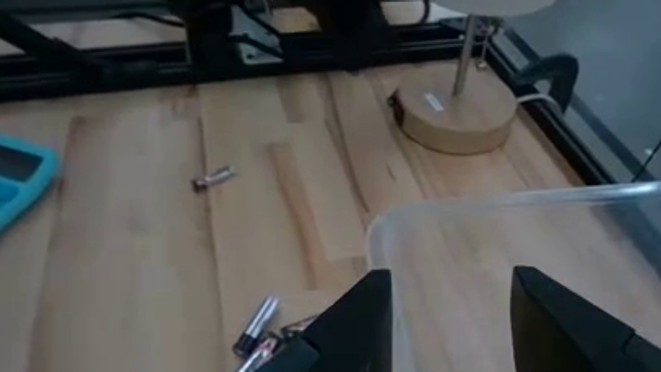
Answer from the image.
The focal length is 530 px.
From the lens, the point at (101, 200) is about 528 mm away.
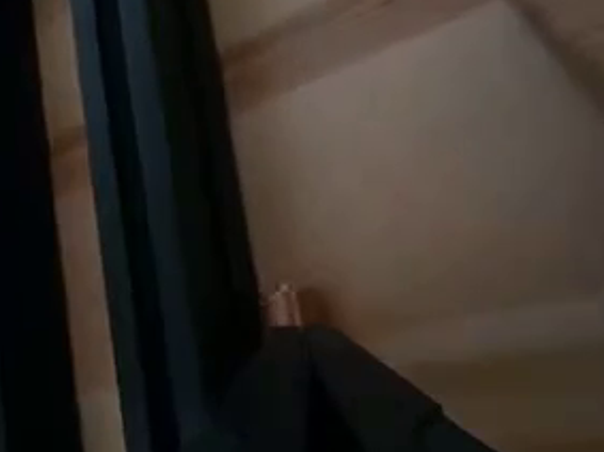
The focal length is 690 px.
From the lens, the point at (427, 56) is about 115 mm away.
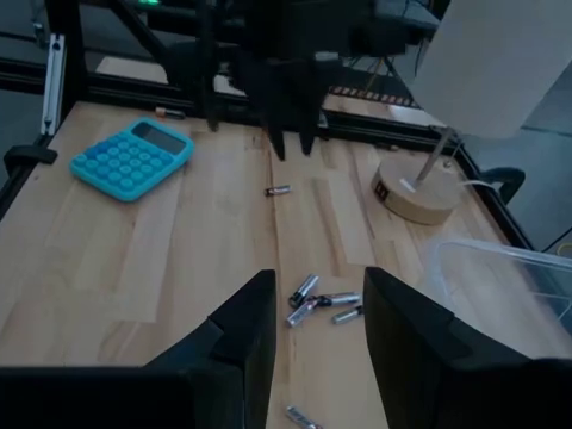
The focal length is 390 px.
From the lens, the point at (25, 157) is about 512 mm away.
